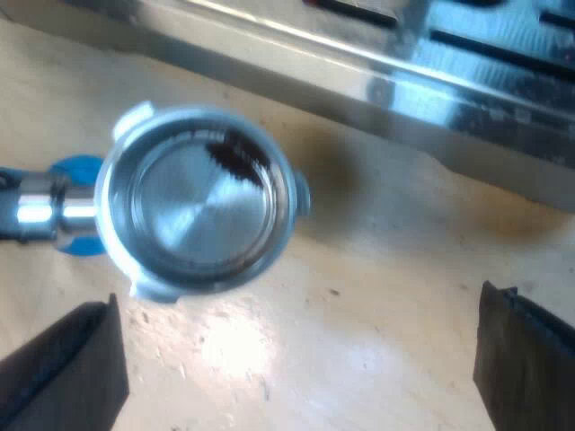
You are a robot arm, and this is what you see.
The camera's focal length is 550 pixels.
How much more remote from the camera is pixel column 220, row 73 than pixel column 561, row 146?
(a) 92 mm
(b) 52 mm
b
What's the depth of pixel column 468, row 71 in this frame?
(a) 93 mm
(b) 46 mm
(c) 386 mm
(d) 189 mm
d
For the log: distance between pixel column 220, row 73 and pixel column 291, row 318?
(a) 117 mm
(b) 71 mm
(c) 193 mm
a
